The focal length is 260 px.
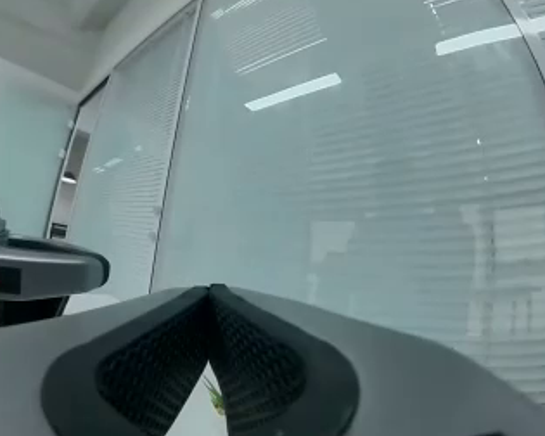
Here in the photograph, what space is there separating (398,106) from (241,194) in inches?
17.68

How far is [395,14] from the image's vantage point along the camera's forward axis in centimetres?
52.8

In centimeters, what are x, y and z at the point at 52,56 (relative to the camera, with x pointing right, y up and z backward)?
(-228.9, 164.8, -177.5)

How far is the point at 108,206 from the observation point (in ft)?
3.772

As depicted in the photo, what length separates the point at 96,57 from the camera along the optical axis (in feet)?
6.686

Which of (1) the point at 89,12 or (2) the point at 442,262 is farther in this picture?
(1) the point at 89,12

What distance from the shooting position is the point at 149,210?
3.058 ft

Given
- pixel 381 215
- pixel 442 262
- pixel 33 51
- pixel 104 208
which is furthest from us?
pixel 33 51

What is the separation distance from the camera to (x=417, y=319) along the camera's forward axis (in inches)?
18.49

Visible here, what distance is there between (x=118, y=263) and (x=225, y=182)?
25.18 inches

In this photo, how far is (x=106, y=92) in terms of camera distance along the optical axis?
158.6 centimetres

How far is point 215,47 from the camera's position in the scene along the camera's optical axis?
0.898 metres

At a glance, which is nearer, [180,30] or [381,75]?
[381,75]

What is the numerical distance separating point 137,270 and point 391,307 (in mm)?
830

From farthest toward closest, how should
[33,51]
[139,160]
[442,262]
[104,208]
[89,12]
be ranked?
1. [89,12]
2. [33,51]
3. [104,208]
4. [139,160]
5. [442,262]

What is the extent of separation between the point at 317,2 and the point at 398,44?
1.086ft

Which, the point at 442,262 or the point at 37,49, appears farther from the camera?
the point at 37,49

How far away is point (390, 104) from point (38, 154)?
279.0 cm

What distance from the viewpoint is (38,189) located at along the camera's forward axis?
1844mm

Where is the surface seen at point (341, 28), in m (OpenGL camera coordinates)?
(0.217, 0.502, -0.609)

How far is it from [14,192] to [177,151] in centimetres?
207.6

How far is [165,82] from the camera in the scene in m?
1.071

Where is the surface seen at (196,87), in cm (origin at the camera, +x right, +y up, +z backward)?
(-29.2, 51.8, -92.1)
